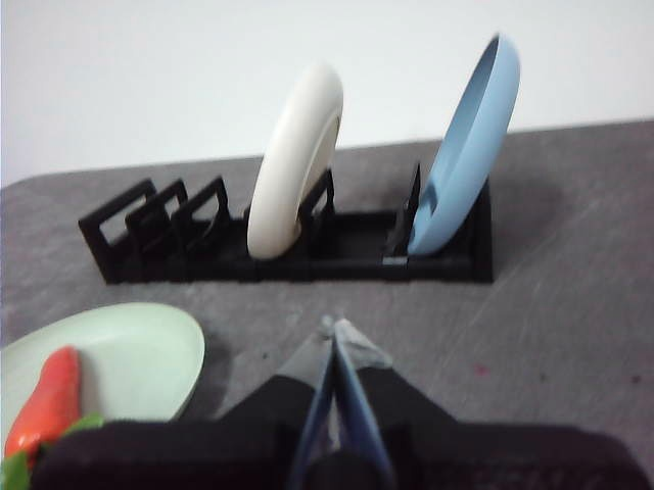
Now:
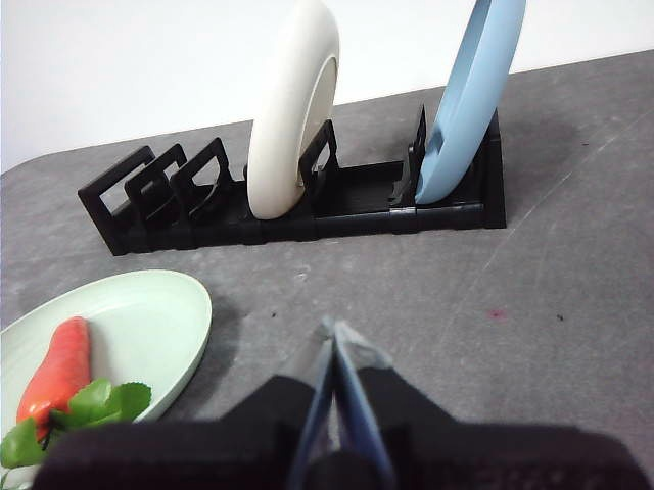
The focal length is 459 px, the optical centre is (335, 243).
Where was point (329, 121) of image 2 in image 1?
[329, 171]
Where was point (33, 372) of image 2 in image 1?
[19, 400]
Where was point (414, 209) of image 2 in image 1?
[406, 260]
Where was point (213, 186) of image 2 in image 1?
[210, 222]
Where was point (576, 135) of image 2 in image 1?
[561, 197]
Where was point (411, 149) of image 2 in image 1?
[407, 204]
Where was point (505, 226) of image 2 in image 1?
[492, 282]
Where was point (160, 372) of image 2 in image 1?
[151, 408]
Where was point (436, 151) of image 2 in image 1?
[429, 205]
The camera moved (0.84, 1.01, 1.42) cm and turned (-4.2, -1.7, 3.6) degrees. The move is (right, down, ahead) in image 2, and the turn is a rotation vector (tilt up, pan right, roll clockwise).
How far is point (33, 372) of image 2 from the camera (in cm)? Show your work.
Same point in image 1: (19, 400)
Lens distortion: small
With the camera's turn undone = (19, 400) rotated by (4.2, 1.7, -3.6) degrees = (55, 379)
Shift in x = 55 - 33 = 22 px
Pixels from centre = 55 - 335 = -280 px
Depth = (focal length · move right - pixels from centre · move ahead) / shift = (459 · 0.84 - (-280) · 1.42) / 22 = (385.56 - (-397.6)) / 22 = 783.16 / 22 = 35.6 cm
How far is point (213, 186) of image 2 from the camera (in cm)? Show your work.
Same point in image 1: (210, 222)
Lens distortion: small
With the camera's turn undone = (210, 222) rotated by (4.2, 1.7, -3.6) degrees = (222, 196)
Shift in y = 196 - 186 = 10 px
Pixels from centre = 196 - 243 = -47 px
Depth = (focal length · move down - pixels from centre · move ahead) / shift = (459 · 1.01 - (-47) · 1.42) / 10 = (463.59 - (-66.74)) / 10 = 530.33 / 10 = 53.0 cm
